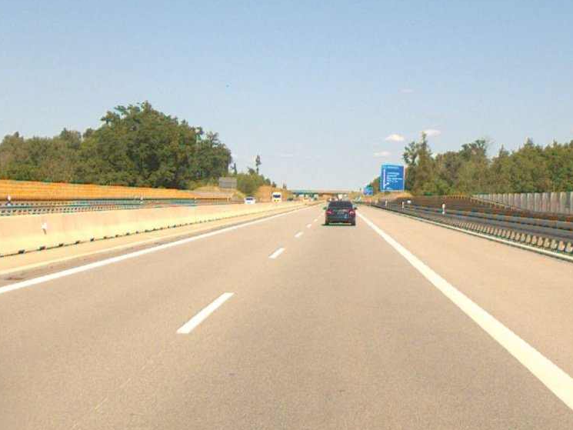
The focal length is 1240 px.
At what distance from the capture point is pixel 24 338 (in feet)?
44.4

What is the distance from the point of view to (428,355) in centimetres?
1217

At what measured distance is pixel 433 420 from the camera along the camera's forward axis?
28.3 ft

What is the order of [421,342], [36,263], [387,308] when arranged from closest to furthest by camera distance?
[421,342] → [387,308] → [36,263]

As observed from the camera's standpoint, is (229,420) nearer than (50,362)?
Yes

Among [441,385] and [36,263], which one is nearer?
[441,385]

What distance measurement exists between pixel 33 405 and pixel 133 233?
34.4 metres

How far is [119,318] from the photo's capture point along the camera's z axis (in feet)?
51.5

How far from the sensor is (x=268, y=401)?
9386mm

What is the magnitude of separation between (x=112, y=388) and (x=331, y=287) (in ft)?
37.8

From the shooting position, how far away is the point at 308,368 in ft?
36.8

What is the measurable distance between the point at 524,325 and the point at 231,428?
24.4ft

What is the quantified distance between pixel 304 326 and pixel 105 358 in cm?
341

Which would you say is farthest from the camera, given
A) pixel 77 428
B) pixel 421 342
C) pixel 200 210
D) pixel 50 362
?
pixel 200 210

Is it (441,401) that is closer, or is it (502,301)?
(441,401)

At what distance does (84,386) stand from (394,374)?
8.70 ft

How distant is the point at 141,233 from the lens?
43.6 m

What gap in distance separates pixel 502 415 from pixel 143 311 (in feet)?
27.4

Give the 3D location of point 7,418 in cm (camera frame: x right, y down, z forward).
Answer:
(-191, 133, 870)

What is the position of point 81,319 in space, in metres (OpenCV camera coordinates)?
(-2.51, 1.23, 15.53)

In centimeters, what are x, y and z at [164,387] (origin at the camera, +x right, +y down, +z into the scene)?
(-97, 131, 1008)

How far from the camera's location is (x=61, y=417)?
28.7 feet

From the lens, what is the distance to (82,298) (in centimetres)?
1888
